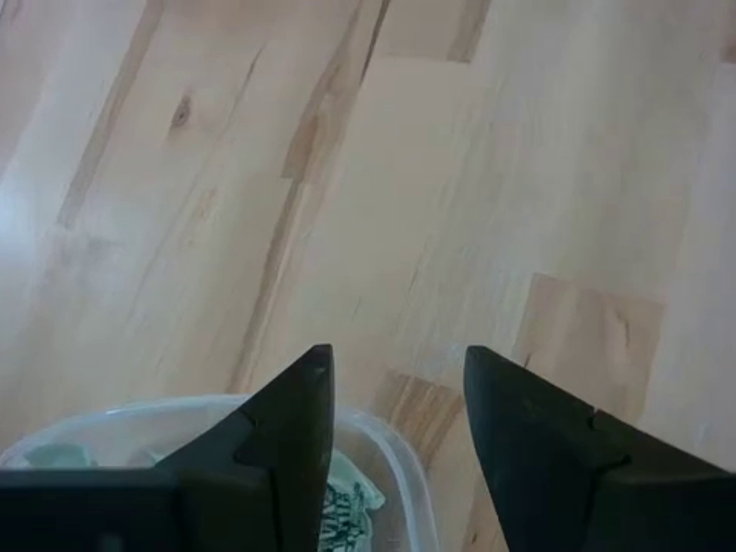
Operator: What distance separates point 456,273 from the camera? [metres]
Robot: about 0.186 metres
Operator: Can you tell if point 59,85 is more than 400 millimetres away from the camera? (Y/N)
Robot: N
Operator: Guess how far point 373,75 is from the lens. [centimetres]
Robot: about 21.5 centimetres
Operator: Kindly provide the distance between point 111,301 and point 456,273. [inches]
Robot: about 5.9 inches
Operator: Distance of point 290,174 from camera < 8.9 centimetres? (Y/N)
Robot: N
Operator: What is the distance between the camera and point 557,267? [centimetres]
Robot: about 17.9 centimetres
